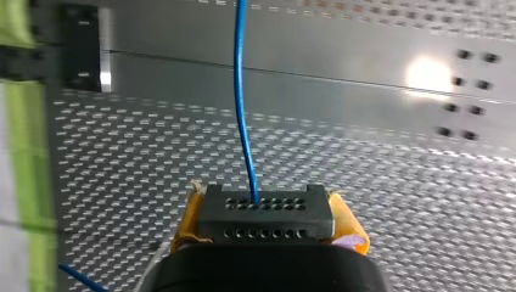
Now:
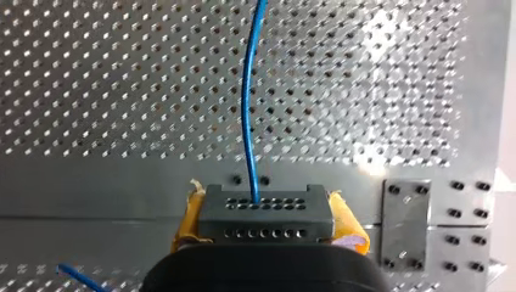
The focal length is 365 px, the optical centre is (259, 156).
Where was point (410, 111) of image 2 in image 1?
out of view
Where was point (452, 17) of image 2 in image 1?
out of view
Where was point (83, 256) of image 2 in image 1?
[312, 112]
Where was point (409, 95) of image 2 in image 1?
out of view
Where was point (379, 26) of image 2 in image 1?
out of view
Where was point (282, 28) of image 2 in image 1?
out of view
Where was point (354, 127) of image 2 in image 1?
out of view
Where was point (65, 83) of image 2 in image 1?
out of view
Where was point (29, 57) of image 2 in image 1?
out of view
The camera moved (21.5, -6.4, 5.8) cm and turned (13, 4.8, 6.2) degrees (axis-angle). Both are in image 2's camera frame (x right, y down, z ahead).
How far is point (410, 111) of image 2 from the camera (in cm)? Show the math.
In image 1: out of view, so can't triangulate
Estimated depth ≈ 39.5 cm
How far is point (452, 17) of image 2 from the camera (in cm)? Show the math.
In image 1: out of view, so can't triangulate
Estimated depth ≈ 38.8 cm
